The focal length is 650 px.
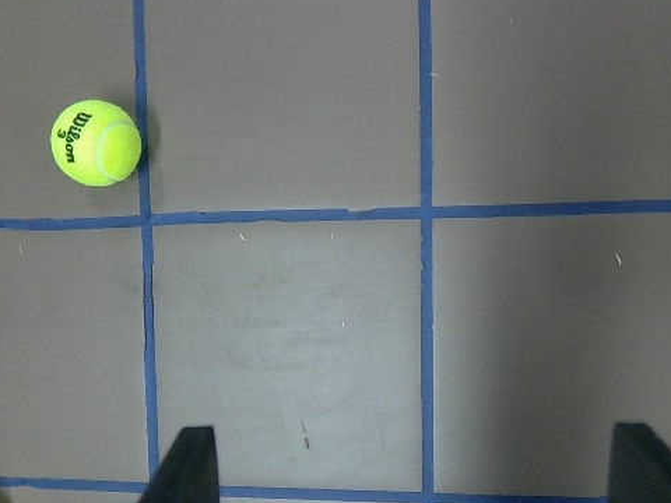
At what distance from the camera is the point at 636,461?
0.410 feet

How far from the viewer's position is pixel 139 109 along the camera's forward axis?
0.564 meters

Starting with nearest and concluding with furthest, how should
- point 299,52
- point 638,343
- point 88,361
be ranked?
point 638,343, point 299,52, point 88,361

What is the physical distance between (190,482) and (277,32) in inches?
18.65

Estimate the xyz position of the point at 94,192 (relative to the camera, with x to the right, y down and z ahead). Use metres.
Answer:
(-0.206, -0.051, 0.573)

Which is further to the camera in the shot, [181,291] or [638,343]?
[181,291]

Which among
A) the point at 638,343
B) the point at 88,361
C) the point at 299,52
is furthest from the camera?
the point at 88,361

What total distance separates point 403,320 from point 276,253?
0.390 feet

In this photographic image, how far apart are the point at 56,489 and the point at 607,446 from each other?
1.560 ft

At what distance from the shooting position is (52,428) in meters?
0.585

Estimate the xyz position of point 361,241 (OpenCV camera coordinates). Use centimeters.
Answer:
(2.1, -0.8, 53.3)

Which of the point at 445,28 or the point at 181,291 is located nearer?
the point at 445,28

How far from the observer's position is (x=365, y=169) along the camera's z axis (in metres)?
0.532

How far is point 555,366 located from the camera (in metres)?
0.508

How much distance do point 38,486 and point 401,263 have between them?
1.258 feet

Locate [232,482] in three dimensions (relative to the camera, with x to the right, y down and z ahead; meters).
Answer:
(-0.088, 0.199, 0.557)

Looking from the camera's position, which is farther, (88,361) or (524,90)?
(88,361)

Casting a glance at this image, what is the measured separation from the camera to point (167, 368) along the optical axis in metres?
0.565

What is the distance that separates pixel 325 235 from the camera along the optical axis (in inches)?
21.20

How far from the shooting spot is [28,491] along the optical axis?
23.25 inches

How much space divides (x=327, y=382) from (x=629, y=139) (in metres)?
0.306

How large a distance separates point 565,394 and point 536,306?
74 mm

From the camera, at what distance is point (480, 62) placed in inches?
20.23
